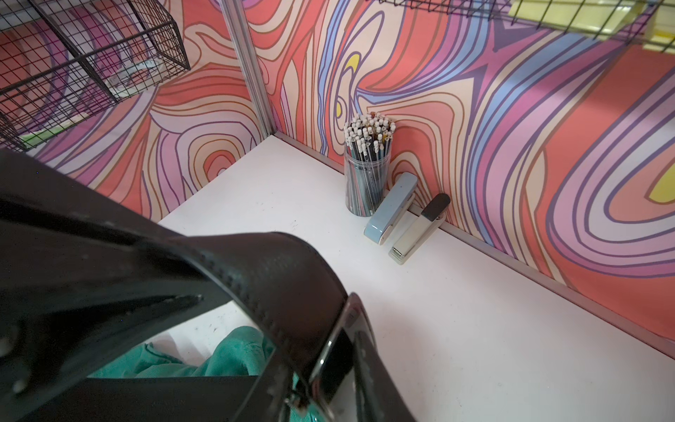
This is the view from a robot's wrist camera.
Depth check: which is nearer the camera, pixel (214,81) or pixel (501,404)?

Pixel (501,404).

Checking: how far is pixel (300,172) from my camera right now? I need it in inches. A rough figure will do.

24 inches.

Q: distance between pixel (566,355) and pixel (78,221)? I need it in inches. A rough figure will do.

22 inches.

Which of these is closer to the viewer: pixel (419,259) or pixel (78,221)?

Pixel (78,221).

how far away is pixel (566,355) from the camera in this shot
I need it in inches. A rough figure will do.

14 inches.

Please tell me the depth of pixel (509,311) as seen from the camera. I need it in inches. A rough figure will do.

15 inches.

Determine the distance from pixel (419,259) to pixel (214,81). I need it in inches. A rough figure will do.

24 inches.

